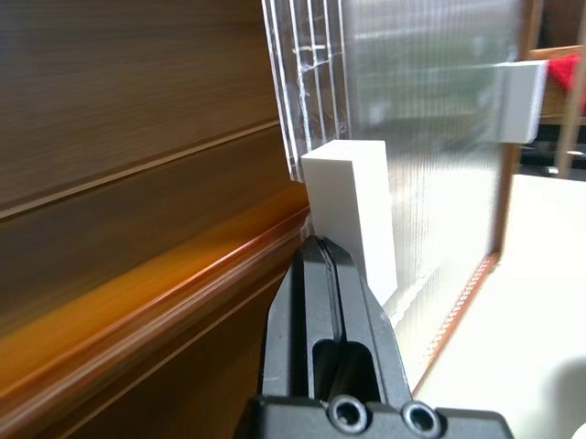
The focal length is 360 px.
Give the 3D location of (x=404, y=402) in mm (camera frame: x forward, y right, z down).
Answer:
(64, 20, 33)

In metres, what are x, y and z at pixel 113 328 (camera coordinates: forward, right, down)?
(0.086, -0.043, 0.026)

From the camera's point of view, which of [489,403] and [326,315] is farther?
[489,403]

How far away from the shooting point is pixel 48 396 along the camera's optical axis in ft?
0.260

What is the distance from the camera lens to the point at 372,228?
100 millimetres

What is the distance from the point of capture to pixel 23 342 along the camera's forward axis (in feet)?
0.267

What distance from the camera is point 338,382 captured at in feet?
0.240

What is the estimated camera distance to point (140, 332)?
0.088 meters

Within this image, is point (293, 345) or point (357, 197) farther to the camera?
point (357, 197)

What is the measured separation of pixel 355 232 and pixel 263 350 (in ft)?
0.141

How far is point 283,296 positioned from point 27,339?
0.059 metres

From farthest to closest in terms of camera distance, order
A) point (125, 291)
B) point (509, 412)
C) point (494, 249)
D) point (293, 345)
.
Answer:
point (494, 249), point (509, 412), point (125, 291), point (293, 345)

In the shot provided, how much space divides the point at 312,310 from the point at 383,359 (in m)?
0.016

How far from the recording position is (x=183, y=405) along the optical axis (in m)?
0.113

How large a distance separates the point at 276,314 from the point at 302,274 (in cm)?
1.2

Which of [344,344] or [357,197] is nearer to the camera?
[344,344]

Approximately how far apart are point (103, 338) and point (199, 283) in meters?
0.026

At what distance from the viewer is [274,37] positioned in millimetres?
91

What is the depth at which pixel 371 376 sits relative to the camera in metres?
0.066

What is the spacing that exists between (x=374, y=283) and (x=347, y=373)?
37mm

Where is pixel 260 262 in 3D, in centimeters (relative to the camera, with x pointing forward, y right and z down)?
(10.7, -1.0, 1.3)

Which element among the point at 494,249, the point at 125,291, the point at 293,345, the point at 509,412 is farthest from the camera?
the point at 494,249

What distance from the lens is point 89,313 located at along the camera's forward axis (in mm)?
87
